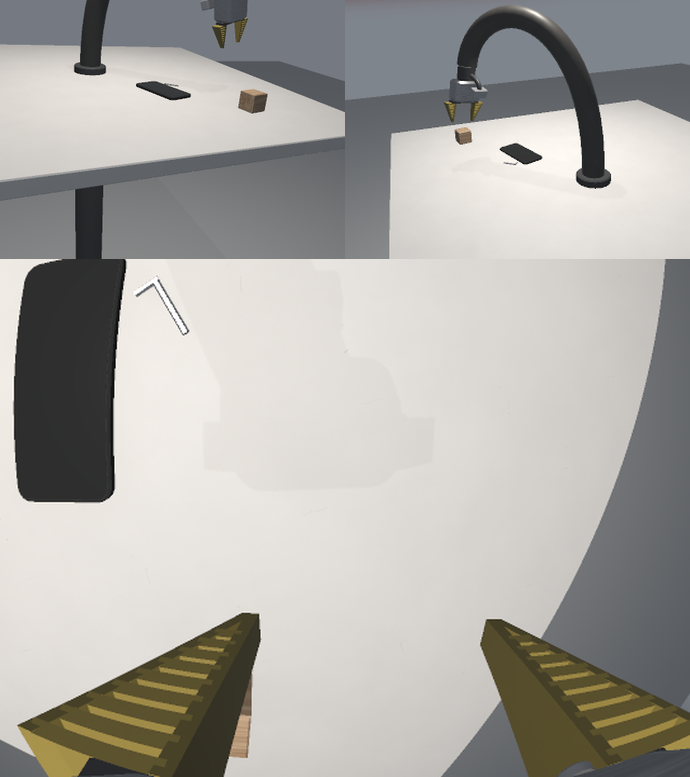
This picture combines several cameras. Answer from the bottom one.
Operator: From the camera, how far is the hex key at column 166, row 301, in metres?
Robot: ~0.159 metres
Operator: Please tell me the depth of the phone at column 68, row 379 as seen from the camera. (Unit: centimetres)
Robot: ~15.4 centimetres
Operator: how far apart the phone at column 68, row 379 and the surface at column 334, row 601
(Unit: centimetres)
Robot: ~20.5 centimetres
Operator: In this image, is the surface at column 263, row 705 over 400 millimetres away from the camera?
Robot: nope
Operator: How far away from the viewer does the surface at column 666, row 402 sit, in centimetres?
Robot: ~128.4 centimetres
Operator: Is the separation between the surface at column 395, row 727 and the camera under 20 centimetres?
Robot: nope
